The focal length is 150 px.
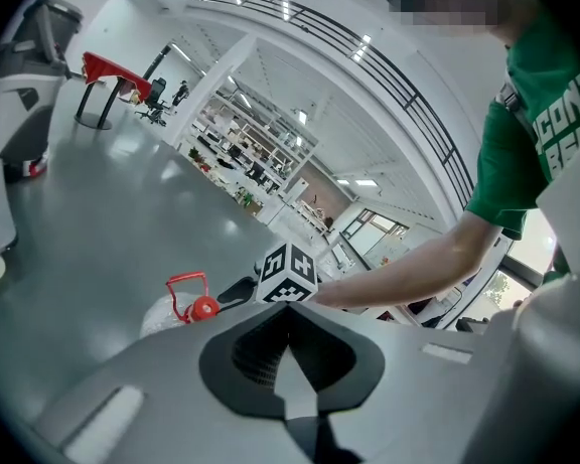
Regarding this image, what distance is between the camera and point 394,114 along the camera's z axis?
5.319 ft

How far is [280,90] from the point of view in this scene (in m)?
3.240

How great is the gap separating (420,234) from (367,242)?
219.7 cm

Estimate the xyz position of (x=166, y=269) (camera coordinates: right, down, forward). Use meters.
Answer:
(-0.738, 0.227, 0.750)

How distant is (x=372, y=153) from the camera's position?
311.3 cm

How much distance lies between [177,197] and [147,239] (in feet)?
2.314

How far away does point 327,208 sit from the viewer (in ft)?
21.897

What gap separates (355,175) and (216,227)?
488.5 centimetres

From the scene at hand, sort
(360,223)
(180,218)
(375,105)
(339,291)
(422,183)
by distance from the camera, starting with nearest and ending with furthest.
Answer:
1. (339,291)
2. (180,218)
3. (375,105)
4. (422,183)
5. (360,223)

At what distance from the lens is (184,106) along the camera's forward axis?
1.738 meters

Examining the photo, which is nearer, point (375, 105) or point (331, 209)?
point (375, 105)

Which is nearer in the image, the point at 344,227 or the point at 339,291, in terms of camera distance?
the point at 339,291

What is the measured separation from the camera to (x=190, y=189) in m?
1.603

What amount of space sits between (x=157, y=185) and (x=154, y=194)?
189 millimetres

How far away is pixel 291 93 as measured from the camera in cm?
309.7

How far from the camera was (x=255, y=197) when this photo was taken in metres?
2.579

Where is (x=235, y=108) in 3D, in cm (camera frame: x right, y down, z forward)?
(-84.4, -191.4, 187.0)

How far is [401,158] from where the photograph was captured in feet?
6.687

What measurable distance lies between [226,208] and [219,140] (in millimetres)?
1576

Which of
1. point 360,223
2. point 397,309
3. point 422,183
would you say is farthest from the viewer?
point 360,223

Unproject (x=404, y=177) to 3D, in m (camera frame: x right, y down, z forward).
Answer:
(2.533, -1.195, 2.798)

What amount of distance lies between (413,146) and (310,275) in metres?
2.859

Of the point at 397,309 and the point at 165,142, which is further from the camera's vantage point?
the point at 165,142
